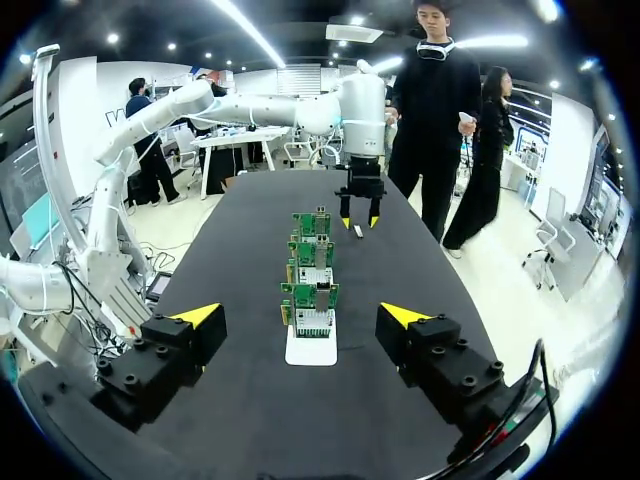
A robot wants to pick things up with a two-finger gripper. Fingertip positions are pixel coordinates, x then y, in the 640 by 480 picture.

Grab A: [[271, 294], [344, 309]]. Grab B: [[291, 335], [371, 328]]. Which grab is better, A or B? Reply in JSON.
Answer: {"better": "A", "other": "misses"}

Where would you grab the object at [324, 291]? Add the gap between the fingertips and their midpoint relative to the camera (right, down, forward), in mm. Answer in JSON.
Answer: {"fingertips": [[273, 301], [345, 297]], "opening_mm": 85, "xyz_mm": [2, 78, 239]}

